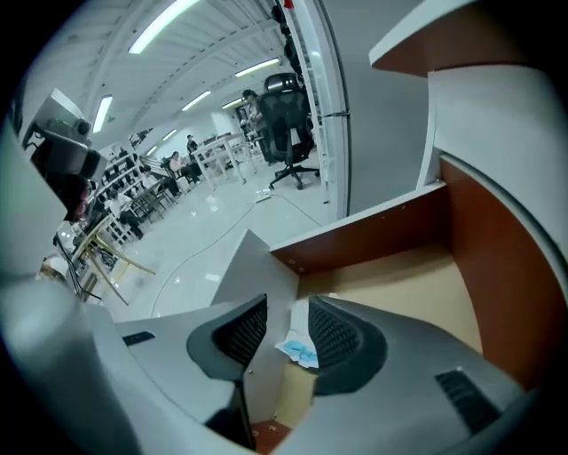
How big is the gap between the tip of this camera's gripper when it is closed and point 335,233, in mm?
122

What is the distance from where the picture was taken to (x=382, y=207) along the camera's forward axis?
0.474 feet

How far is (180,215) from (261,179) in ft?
5.134

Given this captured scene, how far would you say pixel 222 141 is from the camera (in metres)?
1.670

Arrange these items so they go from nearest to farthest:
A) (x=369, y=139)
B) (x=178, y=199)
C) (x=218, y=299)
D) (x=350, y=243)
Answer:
(x=218, y=299) < (x=350, y=243) < (x=369, y=139) < (x=178, y=199)

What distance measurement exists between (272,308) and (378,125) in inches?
24.86

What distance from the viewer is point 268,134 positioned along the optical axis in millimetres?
1229

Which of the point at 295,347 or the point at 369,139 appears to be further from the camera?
the point at 369,139

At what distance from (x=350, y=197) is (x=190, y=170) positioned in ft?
14.399

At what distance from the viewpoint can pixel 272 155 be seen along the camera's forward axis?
1.336m

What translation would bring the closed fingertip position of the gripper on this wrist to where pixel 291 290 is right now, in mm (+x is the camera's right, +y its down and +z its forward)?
(17, 69, 148)

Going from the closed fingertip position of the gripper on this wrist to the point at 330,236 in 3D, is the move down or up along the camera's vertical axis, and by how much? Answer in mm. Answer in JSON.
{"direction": "up", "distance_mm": 42}

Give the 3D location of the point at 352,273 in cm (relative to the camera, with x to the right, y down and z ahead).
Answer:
(12.3, 8.2, 22.8)

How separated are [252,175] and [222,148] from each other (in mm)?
731

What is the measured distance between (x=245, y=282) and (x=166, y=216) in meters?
3.207

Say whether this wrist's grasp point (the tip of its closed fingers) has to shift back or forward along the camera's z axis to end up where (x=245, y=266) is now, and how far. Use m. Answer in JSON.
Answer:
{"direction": "forward", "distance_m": 0.088}

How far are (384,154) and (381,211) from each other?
47.2 centimetres

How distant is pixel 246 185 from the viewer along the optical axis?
210.2cm

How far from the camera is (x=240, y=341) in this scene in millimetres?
66

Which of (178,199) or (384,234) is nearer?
(384,234)

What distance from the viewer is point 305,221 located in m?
1.134

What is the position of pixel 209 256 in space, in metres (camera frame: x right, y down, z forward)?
(-0.690, 0.241, 1.084)

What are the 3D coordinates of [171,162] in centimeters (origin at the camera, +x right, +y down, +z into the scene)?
(-343.1, -200.6, 303.0)

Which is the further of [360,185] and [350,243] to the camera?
[360,185]

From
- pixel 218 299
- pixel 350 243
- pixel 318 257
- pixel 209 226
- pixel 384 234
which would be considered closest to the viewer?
pixel 218 299

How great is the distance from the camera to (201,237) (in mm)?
1326

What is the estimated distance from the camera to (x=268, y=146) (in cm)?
136.1
